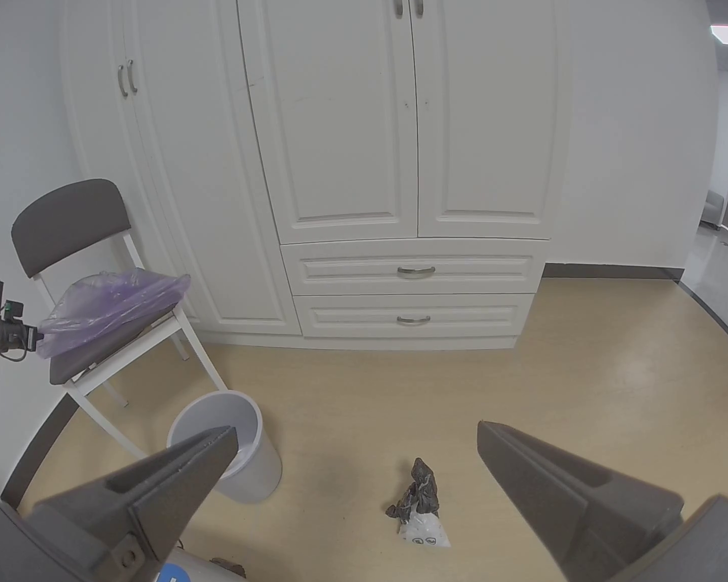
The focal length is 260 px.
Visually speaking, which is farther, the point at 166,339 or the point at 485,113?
the point at 166,339

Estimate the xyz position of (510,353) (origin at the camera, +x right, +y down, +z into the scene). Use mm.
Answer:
(558, 233, 907)

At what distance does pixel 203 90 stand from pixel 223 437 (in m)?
0.808

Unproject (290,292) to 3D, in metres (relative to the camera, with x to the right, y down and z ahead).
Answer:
(-0.241, 0.003, 0.841)

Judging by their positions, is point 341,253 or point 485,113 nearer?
point 485,113

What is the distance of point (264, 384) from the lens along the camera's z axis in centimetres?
86.0

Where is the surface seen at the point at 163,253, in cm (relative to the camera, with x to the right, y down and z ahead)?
(-72.6, -14.3, 79.4)

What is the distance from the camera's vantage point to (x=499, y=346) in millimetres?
913

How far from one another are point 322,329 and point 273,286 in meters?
0.234

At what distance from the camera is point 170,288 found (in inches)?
21.40

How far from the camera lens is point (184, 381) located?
0.866m

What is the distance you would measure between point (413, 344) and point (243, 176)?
2.561 ft

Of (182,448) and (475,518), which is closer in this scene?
(182,448)

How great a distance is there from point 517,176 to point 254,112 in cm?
68.2

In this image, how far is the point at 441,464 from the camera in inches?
23.46

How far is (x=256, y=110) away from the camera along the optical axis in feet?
1.786

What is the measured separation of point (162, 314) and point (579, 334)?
1.488 meters

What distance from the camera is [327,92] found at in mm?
523

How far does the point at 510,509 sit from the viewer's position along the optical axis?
466mm

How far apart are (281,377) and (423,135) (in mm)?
872

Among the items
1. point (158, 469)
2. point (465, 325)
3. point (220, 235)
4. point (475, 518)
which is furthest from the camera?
point (465, 325)

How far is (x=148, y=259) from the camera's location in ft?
2.666

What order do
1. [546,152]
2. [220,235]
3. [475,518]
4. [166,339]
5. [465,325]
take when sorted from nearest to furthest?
1. [475,518]
2. [546,152]
3. [220,235]
4. [465,325]
5. [166,339]
